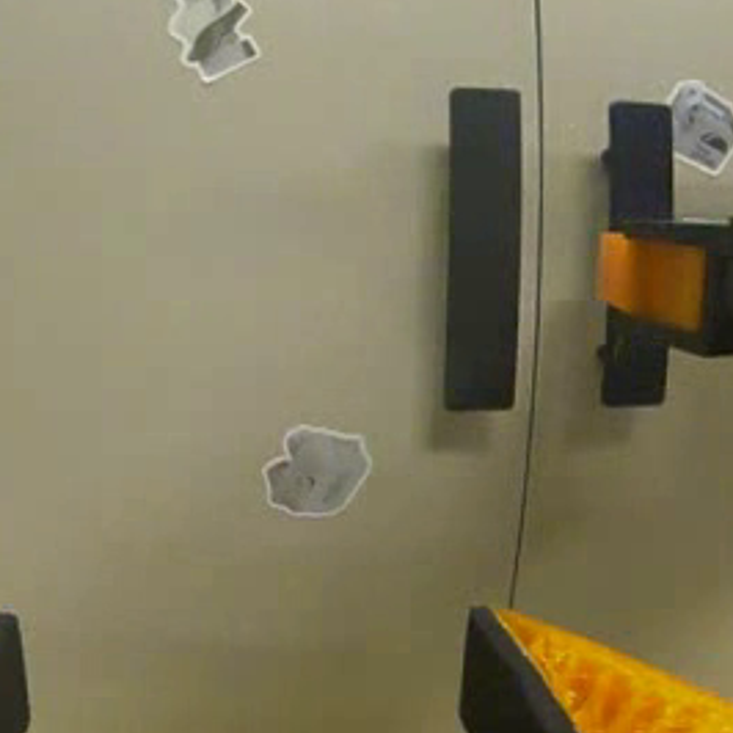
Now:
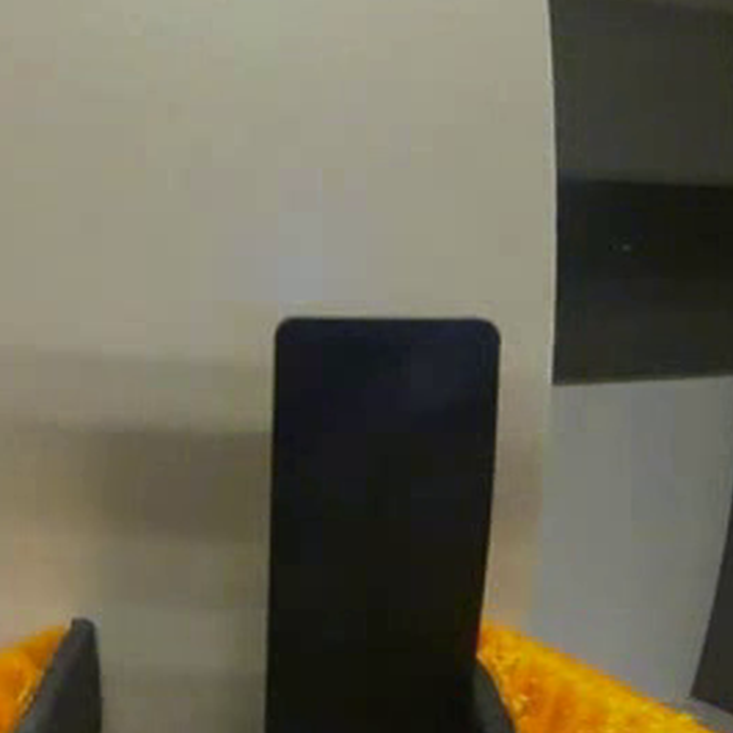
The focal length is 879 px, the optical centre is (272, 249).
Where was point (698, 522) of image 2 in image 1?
hidden
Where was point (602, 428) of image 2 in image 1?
hidden
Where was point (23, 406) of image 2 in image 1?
[342, 139]
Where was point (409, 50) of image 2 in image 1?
[484, 11]
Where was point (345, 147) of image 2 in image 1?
[461, 46]
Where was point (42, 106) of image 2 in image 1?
[349, 26]
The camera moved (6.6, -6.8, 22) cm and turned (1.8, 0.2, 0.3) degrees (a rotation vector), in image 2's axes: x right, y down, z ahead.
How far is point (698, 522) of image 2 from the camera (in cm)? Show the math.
In image 1: hidden, so can't triangulate
Estimated depth ≈ 43.5 cm
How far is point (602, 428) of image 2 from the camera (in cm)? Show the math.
In image 1: hidden, so can't triangulate
Estimated depth ≈ 43.2 cm
